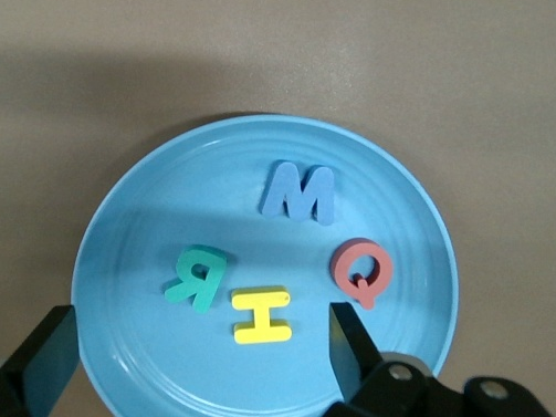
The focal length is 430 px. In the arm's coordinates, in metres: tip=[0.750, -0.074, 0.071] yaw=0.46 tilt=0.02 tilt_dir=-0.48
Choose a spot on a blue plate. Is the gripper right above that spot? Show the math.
Blue plate: at (159, 358)
Where the gripper would land: (209, 251)
Error right in the picture ≈ -0.030 m
Error up in the picture ≈ -0.065 m
Picture right, in the arm's axes = (cos(yaw), sin(yaw)) = (cos(0.46), sin(0.46)) = (0.896, 0.444)
Picture up, in the arm's axes = (-sin(yaw), cos(yaw)) = (-0.444, 0.896)
Move = error right × picture right + error up × picture up = -0.030 × (0.896, 0.444) + (-0.065) × (-0.444, 0.896) = (0.002, -0.072) m
Target = tip + move = (0.750, -0.074) + (0.002, -0.072) = (0.752, -0.146) m
Length of the move = √(0.002² + (-0.072)²) = 0.072 m
Lined up (within 0.02 m)? 0.072 ≥ 0.02, so no
